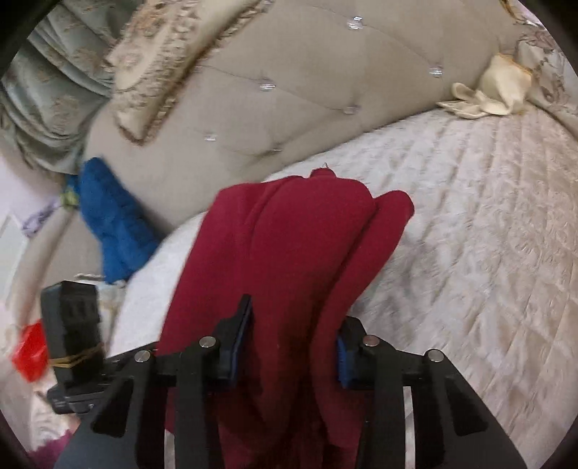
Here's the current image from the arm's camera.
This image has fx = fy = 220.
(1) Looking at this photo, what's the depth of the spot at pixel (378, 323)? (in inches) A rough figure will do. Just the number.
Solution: 5
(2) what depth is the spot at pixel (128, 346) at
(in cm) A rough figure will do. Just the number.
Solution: 41
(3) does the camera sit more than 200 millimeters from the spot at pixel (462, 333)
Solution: No
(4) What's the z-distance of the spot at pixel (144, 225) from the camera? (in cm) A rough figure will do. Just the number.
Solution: 62
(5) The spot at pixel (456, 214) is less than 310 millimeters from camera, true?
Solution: Yes
